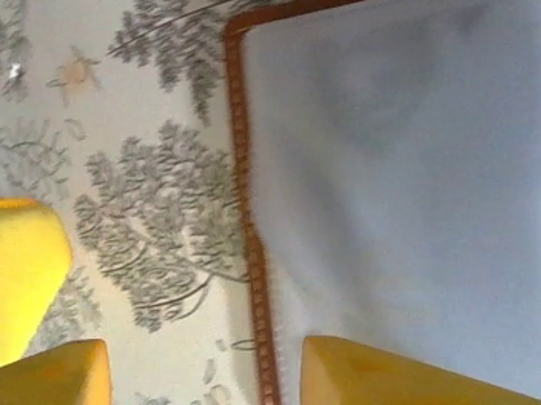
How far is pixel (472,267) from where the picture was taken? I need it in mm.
About 111 mm.

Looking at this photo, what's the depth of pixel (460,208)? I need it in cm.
About 11.0 cm.

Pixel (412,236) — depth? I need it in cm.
About 11.7 cm.

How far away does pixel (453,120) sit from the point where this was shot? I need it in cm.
About 10.8 cm.

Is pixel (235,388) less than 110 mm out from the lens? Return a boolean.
False

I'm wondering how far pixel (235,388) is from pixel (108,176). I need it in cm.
About 6.6 cm.

